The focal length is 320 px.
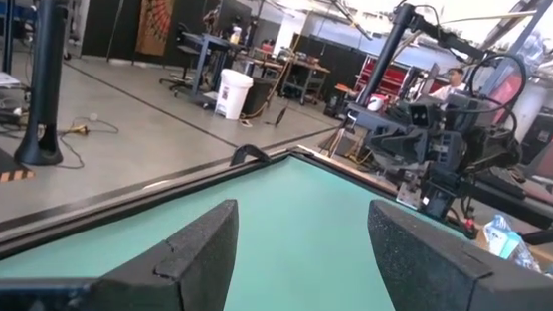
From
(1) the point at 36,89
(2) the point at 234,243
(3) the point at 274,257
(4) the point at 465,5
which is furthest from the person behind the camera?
(4) the point at 465,5

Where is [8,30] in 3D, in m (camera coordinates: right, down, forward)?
(-2.426, -1.134, 2.880)

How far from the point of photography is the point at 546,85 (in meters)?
3.95

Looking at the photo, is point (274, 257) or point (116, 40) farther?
point (116, 40)

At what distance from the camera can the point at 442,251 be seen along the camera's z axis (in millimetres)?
68

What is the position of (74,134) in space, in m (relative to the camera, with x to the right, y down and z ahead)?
(-1.586, -0.163, 2.500)

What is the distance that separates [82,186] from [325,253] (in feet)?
6.28

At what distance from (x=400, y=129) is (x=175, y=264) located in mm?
620

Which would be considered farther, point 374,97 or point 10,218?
point 10,218

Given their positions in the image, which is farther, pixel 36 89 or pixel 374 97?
pixel 36 89

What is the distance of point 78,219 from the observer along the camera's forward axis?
36.0 centimetres

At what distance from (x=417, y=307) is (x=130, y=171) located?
2417mm

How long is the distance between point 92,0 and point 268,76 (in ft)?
8.40

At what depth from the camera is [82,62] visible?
457.3 centimetres

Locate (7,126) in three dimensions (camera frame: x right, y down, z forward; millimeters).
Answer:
(-1958, -210, 2311)

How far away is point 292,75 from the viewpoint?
17.667ft

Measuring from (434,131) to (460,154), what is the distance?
11.2 centimetres

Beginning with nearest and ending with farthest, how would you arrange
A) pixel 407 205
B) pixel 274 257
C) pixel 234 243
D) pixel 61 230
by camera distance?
pixel 234 243, pixel 61 230, pixel 274 257, pixel 407 205

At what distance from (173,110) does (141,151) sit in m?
1.31

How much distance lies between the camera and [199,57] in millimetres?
4127

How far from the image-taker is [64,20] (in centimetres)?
180.1

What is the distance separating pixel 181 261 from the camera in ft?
0.21

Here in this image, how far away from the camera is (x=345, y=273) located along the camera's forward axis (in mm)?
433
